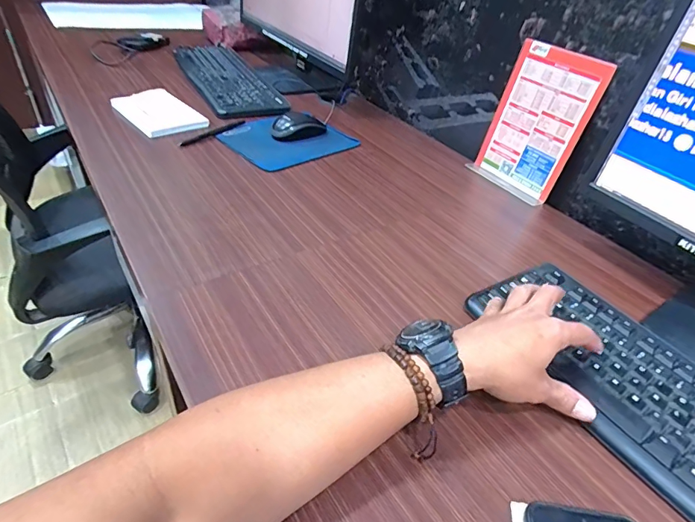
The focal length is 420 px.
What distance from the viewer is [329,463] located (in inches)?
10.73

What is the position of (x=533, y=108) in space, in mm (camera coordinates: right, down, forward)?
(297, -244, 673)

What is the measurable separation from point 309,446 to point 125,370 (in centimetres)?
109.9

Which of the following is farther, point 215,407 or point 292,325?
point 292,325

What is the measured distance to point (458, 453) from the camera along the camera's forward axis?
0.339 meters

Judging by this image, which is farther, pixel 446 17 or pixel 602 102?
pixel 446 17

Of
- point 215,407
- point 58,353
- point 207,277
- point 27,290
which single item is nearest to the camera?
point 215,407

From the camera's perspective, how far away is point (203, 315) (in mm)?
416

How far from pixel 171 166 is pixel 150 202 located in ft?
0.301

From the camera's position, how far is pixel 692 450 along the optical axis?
34.1 centimetres

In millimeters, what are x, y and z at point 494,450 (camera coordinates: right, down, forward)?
(121, 155, 346)

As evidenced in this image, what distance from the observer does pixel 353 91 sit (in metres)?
1.049

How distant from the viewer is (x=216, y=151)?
0.704 metres

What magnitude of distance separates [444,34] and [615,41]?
1.045 feet

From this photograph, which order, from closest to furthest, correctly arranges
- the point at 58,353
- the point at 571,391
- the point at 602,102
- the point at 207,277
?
the point at 571,391 < the point at 207,277 < the point at 602,102 < the point at 58,353

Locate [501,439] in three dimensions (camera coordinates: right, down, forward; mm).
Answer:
(129, 150, 354)

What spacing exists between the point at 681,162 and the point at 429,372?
1.287 ft

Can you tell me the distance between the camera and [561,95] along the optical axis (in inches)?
24.99

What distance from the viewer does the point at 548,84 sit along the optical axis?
647 mm

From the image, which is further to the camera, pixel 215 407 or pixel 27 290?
pixel 27 290

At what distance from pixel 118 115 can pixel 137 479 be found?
26.70 inches

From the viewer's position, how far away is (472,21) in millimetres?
740

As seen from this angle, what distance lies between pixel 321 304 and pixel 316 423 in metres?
0.184
